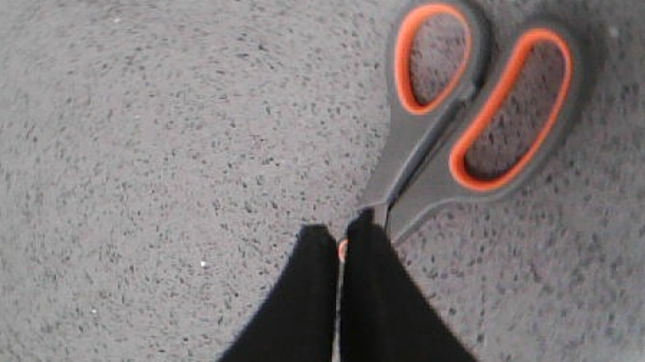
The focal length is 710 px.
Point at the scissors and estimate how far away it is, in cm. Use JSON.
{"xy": [421, 173], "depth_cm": 26.9}
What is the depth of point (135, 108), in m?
0.352
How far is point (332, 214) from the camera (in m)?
0.296
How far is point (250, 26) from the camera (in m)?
0.321
